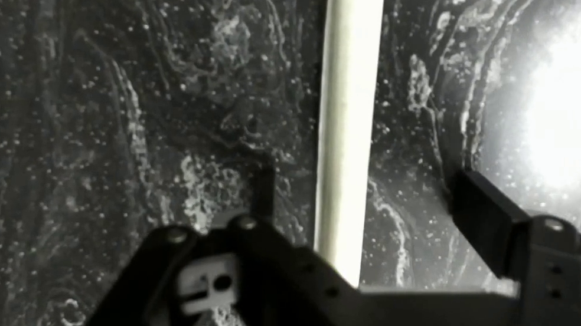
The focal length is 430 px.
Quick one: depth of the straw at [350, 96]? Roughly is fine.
14 centimetres.

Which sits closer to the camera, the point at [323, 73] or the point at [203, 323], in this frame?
The point at [323, 73].

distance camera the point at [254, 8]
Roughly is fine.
14 centimetres.

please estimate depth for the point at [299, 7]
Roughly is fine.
14 centimetres.

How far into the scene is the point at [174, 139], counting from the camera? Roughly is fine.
16 centimetres.

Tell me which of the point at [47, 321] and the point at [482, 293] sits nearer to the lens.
The point at [482, 293].

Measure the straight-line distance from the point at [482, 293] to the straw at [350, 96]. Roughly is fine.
7 centimetres.

